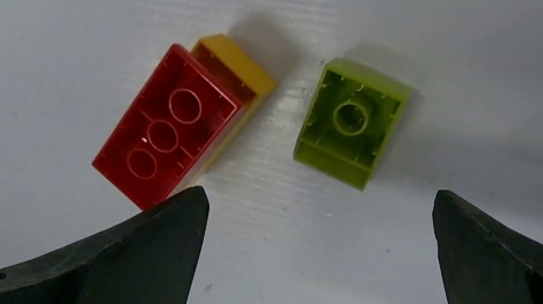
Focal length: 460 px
Question: If I poke the red lego seen at 190,99 on its right side, will it slide toward the centre of the photo?
Answer: no

Question: If the lime green lego seen at 357,105 had been mistakenly moved to exactly where the red lego seen at 190,99 is, which way would it need to go back in the image, left or right?
Answer: right

Question: If this photo were cut into a left photo and a right photo, which one, left or right, would the lime green lego seen at 357,105 mostly be missing from?
Answer: left

